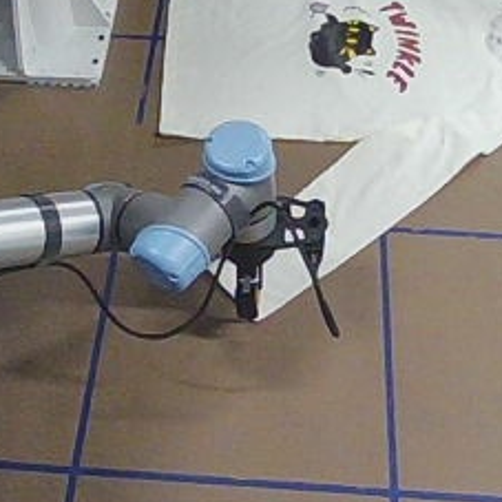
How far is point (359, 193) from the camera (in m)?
1.269
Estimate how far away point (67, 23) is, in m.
1.447
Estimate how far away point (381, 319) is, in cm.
114.5
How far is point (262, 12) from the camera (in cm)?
152.3
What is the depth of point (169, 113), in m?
1.366
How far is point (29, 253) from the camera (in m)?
0.868
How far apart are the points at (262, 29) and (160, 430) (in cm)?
77.9
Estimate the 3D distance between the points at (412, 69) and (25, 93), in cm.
67.2
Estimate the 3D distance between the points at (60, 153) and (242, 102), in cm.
31.5
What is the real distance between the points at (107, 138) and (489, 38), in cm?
70.9
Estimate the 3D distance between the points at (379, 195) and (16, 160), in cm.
57.9
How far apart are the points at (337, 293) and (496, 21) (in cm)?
67.3
